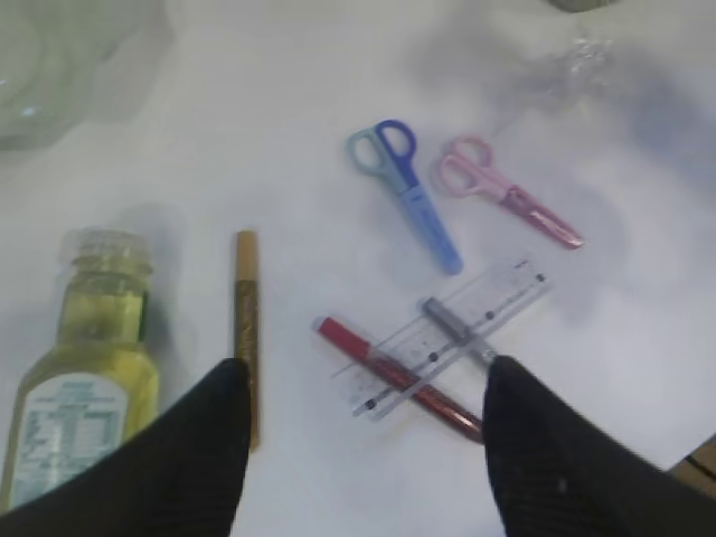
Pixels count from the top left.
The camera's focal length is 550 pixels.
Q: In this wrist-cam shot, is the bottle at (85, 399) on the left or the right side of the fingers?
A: That's left.
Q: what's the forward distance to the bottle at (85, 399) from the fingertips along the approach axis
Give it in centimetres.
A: Something like 11.0 centimetres.
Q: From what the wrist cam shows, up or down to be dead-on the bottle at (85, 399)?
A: Down, as the camera sees it.
